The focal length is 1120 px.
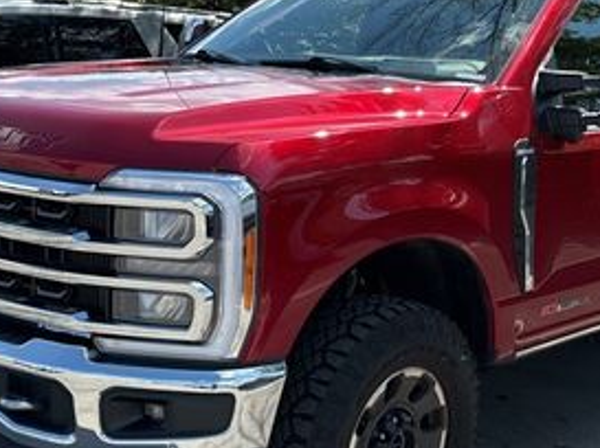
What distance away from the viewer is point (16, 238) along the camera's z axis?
10.5 ft

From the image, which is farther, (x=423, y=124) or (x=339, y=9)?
(x=339, y=9)

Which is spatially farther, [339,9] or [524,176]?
[339,9]

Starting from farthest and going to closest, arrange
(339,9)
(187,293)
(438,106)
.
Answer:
(339,9)
(438,106)
(187,293)

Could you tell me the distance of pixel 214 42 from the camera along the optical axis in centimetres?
479

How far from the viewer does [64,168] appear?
3.07 m

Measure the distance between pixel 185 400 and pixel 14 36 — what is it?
5857mm

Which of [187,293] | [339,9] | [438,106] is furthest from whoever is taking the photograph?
[339,9]

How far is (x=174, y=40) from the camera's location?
876 centimetres

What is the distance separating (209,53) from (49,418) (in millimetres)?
2000

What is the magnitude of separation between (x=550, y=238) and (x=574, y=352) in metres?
2.49

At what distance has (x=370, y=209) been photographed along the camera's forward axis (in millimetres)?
3256

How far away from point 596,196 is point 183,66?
5.42 feet

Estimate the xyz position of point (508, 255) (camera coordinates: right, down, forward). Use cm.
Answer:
(72, 11, 378)

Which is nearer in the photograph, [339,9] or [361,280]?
[361,280]

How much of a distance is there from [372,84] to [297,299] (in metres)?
1.01

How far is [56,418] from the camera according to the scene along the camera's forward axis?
122 inches

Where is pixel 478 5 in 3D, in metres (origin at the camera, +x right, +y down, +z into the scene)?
(0.69, -0.84, 4.27)

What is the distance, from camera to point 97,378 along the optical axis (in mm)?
3016

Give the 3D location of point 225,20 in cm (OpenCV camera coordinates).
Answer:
(-34, -93, 518)

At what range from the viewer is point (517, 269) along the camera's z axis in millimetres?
3823

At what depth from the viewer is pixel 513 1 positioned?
4.23 meters

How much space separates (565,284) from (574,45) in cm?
93
